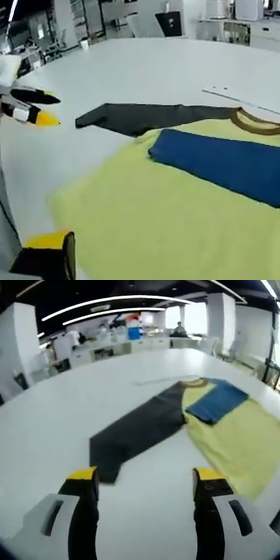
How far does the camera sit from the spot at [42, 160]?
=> 45.4 cm.
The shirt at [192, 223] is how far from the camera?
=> 25.3 cm.
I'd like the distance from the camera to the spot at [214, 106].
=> 47.7 cm.
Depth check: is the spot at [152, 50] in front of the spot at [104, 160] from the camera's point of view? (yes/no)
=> No.
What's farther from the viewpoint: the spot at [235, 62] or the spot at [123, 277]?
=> The spot at [235, 62].
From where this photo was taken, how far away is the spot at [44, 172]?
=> 41.6 cm.
